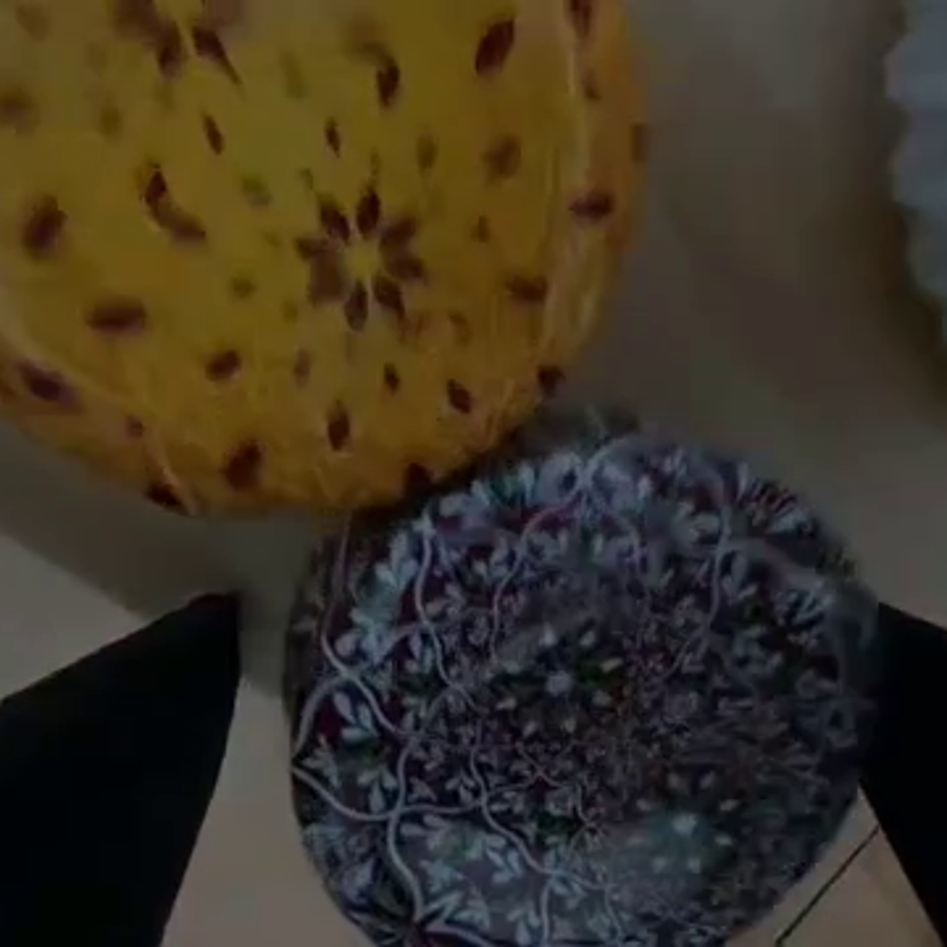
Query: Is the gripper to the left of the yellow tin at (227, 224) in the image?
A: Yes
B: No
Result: B: No
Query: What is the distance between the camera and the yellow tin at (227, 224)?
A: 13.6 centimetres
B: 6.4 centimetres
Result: B: 6.4 centimetres
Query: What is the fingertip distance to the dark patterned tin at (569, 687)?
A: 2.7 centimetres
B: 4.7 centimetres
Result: A: 2.7 centimetres
